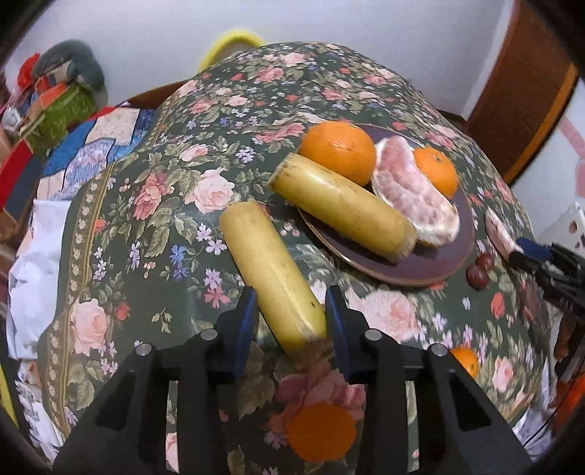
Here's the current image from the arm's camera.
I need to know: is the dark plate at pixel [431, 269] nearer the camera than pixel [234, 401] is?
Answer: no
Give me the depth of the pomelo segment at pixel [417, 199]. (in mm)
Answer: The depth is 160 millimeters.
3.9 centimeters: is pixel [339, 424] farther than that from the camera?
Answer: yes
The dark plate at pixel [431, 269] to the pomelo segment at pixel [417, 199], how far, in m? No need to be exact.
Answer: Approximately 0.06 meters.
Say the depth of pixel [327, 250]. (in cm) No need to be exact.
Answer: About 17 centimeters from the camera.
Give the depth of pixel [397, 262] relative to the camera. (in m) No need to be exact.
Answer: It's 0.16 meters away.
